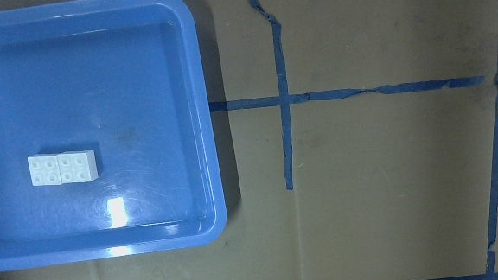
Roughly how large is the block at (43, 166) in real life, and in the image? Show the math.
True size ≈ 3.4 cm
Edges: (41, 154), (47, 185)
Size in the image = √((47 − 41)² + (185 − 154)²) = 32 px
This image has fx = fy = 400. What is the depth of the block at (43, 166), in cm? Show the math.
Distance = focal length × true size ÷ size in the image = 400 × 3.4 ÷ 32 = 42.5 cm
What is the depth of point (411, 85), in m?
0.436
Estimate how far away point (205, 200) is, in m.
0.467
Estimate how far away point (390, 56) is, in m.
0.428
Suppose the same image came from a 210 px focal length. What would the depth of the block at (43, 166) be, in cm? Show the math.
Distance = focal length × true size ÷ size in the image = 210 × 3.4 ÷ 32 = 22.3 cm
